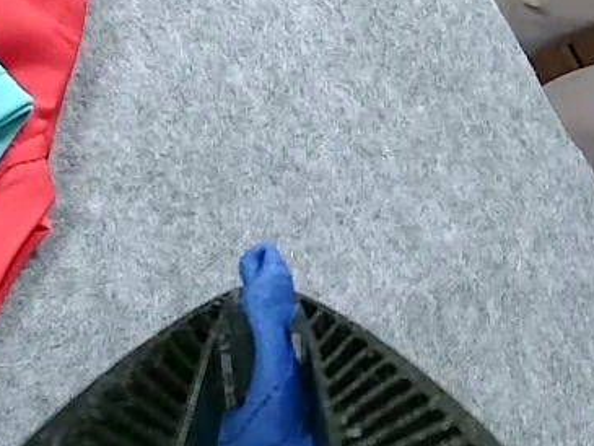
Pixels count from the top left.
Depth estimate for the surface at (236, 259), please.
Around 9.9 inches
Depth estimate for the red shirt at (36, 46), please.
Around 8.1 inches
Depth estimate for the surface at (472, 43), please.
Around 12.1 inches
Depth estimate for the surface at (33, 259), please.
Around 8.8 inches
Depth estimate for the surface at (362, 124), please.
Around 11.0 inches
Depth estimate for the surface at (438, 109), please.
Around 11.7 inches
